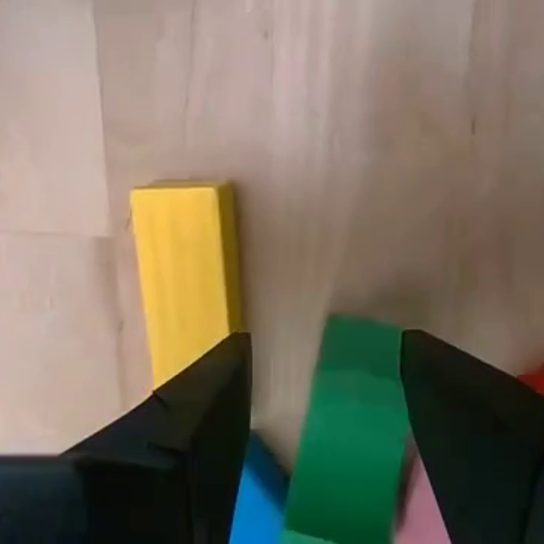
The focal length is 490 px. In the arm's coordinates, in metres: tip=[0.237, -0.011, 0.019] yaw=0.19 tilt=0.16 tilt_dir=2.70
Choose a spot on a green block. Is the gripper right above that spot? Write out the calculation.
Green block: at (349, 408)
Where the gripper would land: (327, 332)
Error right in the image ≈ 0.006 m
Error up in the image ≈ -0.015 m
Image right, in the arm's axes = (cos(yaw), sin(yaw)) = (cos(0.19), sin(0.19)) = (0.982, 0.189)
Image up, in the arm's axes = (-sin(yaw), cos(yaw)) = (-0.189, 0.982)
Move = error right × image right + error up × image up = 0.006 × (0.982, 0.189) + (-0.015) × (-0.189, 0.982) = (0.009, -0.014) m
Goal = tip + move = (0.237, -0.011) + (0.009, -0.014) = (0.246, -0.025) m
Length of the move = √(0.009² + (-0.014)²) = 0.017 m
Lined up (within 0.02 m)? 0.017 < 0.02, so yes
